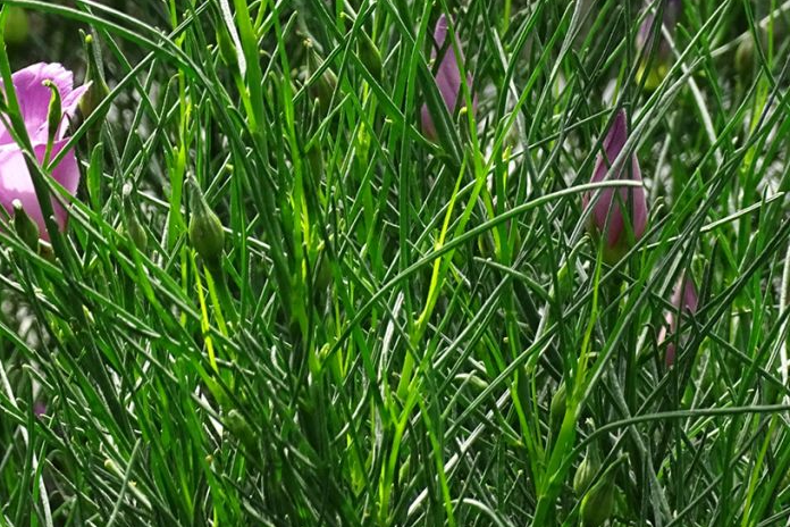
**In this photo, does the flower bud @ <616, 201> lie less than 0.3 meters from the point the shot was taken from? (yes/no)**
no

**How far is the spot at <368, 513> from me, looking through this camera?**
around 0.611 meters

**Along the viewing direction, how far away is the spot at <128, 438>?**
around 0.617 meters

